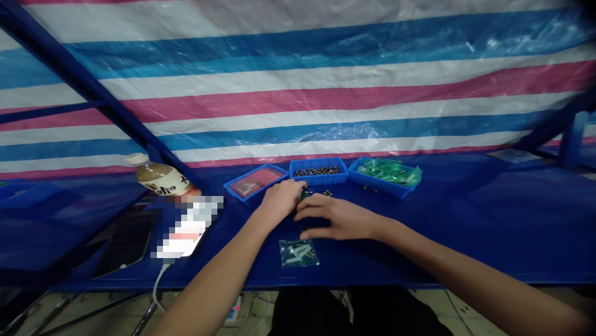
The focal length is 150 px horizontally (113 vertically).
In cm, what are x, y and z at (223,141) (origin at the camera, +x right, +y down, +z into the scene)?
(-24.7, -12.4, 48.8)

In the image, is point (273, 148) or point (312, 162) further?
point (273, 148)

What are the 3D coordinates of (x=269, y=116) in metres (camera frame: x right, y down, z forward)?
(-0.086, -0.212, 0.451)

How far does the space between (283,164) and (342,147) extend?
220mm

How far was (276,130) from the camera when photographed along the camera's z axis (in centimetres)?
49.1

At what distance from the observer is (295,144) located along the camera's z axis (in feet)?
1.64

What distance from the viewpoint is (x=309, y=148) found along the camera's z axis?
50.2cm

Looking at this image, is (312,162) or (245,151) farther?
(245,151)

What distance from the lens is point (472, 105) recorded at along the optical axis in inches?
15.61

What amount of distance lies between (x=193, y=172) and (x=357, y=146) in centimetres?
63.3

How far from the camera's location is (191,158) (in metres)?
0.52

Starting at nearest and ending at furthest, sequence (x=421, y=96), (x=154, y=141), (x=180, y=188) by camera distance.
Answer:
(x=180, y=188) → (x=421, y=96) → (x=154, y=141)

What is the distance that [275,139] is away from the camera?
511mm

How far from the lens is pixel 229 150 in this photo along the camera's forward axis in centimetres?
51.5

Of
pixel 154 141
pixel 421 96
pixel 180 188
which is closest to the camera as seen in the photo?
pixel 180 188

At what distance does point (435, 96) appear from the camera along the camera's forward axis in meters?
0.40

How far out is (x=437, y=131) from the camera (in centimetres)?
45.3

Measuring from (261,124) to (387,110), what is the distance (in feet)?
1.29

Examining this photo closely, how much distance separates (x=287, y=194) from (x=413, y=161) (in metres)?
0.51

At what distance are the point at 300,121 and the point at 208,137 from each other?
0.31 metres

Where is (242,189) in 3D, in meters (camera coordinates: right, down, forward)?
(-0.132, 0.063, 0.351)

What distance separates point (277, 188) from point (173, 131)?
1.367 feet

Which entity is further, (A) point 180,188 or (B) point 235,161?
(B) point 235,161
